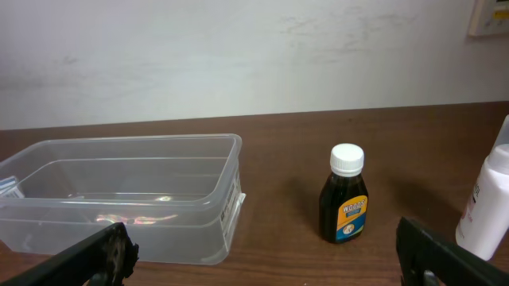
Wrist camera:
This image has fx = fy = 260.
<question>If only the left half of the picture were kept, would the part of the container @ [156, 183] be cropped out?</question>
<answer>No.</answer>
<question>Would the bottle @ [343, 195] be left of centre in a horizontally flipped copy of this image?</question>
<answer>Yes.</answer>
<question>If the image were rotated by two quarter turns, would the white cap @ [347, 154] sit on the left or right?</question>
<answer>Left.</answer>
